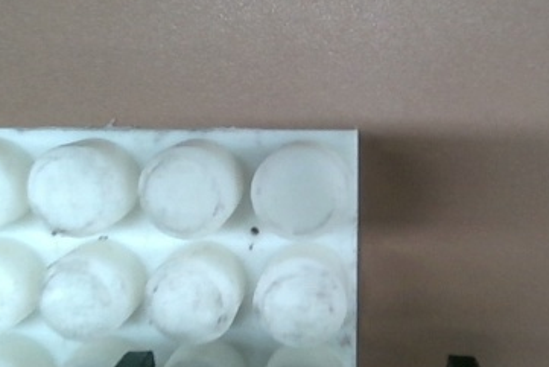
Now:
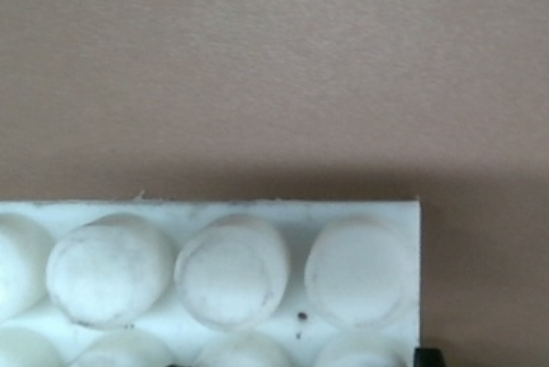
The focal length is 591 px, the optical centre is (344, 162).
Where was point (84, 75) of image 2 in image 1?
[29, 7]
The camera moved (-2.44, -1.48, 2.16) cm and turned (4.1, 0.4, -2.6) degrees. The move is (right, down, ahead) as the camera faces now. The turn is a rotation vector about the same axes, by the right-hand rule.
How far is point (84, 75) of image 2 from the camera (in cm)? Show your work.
Same point in image 1: (29, 7)
Lens distortion: small
With the camera's turn undone = (29, 7) rotated by (-4.1, -0.4, 2.6) degrees = (35, 37)
Parallax in x = 35 - 84 = -49 px
Pixels from centre = 35 - 344 = -309 px
Depth = (focal length * move right - pixels from centre * move ahead) / parallax = (591 * (-2.44) - (-309) * 2.16) / (-49) = (-1442.04 - (-667.44)) / (-49) = -774.6 / (-49) = 15.8 cm
